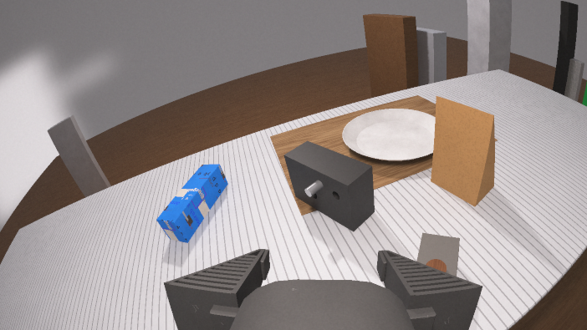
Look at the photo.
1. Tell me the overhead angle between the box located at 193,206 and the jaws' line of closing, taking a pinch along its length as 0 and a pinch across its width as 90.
78°.
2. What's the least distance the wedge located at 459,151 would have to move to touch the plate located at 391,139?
28 mm.
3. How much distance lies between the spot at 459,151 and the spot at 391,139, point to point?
212 mm.
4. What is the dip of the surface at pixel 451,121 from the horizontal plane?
90°.
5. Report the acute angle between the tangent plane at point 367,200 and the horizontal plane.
90°.
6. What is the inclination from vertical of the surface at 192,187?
90°.
